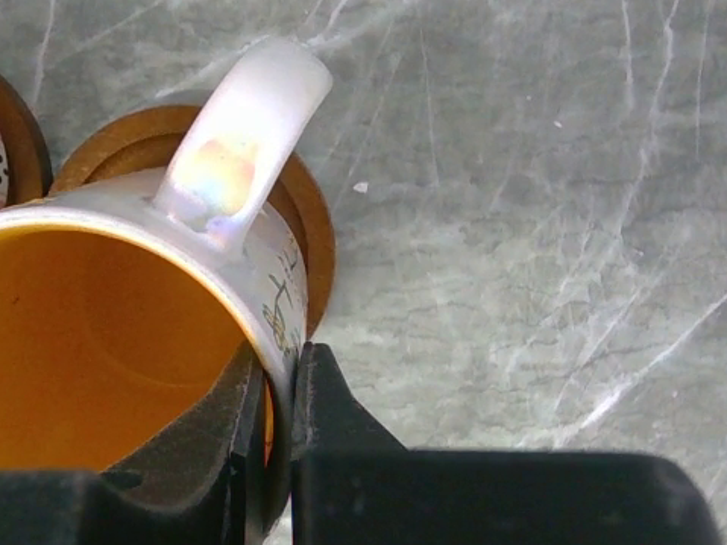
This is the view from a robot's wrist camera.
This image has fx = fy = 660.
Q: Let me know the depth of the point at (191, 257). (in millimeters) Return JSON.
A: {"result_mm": 114}
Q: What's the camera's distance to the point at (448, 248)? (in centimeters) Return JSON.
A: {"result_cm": 25.5}
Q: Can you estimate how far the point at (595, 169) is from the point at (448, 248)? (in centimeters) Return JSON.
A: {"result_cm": 6.2}
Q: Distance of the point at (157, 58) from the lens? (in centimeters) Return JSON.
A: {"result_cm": 23.5}
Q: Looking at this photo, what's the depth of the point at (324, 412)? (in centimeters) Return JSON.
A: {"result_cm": 9.9}
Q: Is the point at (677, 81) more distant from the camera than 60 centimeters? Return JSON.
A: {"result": false}
